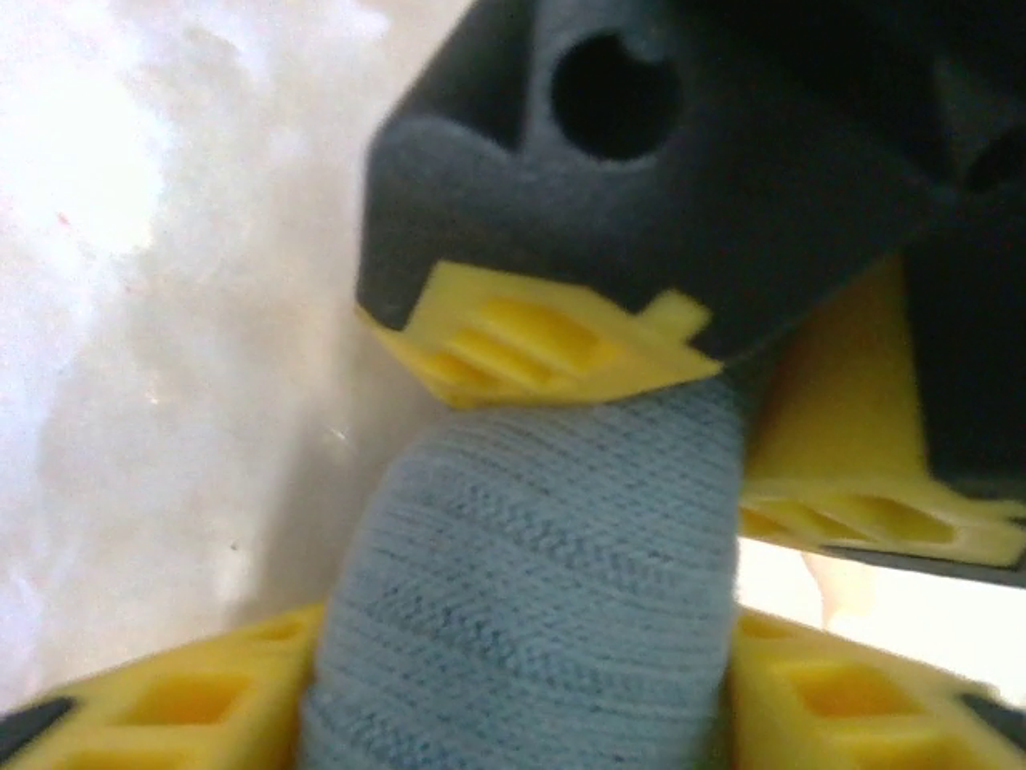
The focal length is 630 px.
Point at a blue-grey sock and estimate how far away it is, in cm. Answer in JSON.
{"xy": [533, 613], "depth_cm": 6.1}
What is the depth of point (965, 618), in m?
0.183
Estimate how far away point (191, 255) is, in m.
0.091
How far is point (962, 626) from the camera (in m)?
0.181
